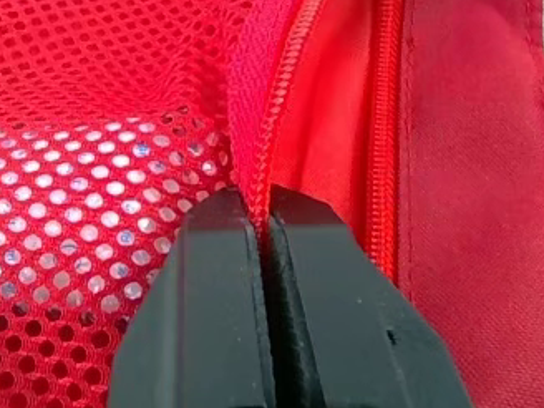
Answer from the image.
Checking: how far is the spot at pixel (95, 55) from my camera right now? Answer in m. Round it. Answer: 0.13
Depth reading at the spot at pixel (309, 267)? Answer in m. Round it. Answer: 0.07
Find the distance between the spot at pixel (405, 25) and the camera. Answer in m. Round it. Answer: 0.14
